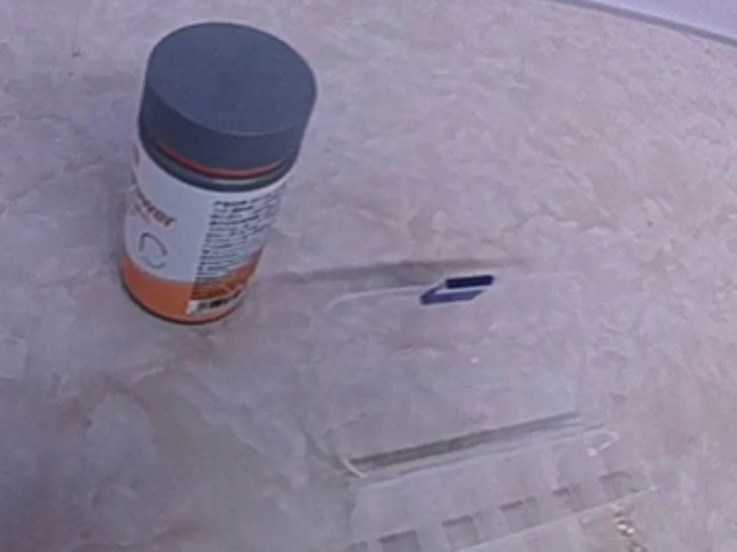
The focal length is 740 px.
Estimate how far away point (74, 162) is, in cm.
31.5
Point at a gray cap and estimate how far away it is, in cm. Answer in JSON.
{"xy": [225, 103], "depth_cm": 19.9}
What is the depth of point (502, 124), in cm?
39.3
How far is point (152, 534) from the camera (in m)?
0.248
